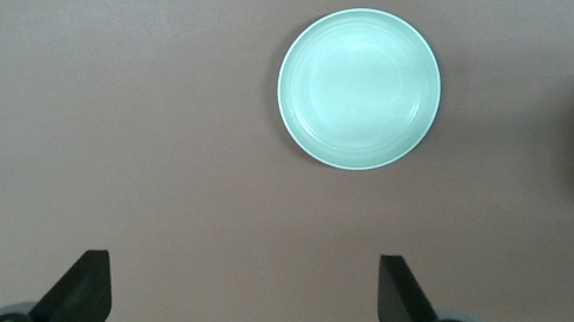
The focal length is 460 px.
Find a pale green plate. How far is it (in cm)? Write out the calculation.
Pixel: (360, 76)
Opposite edges: (278, 89), (440, 89)
Apparent span = 440 - 278 = 162 px
Physical span: about 18.4 cm
Distance = focal length * physical span / apparent span = 460 * 18.4 / 162 = 52.2 cm
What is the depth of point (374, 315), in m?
0.610
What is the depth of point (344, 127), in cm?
54.3
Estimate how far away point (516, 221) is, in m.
0.550
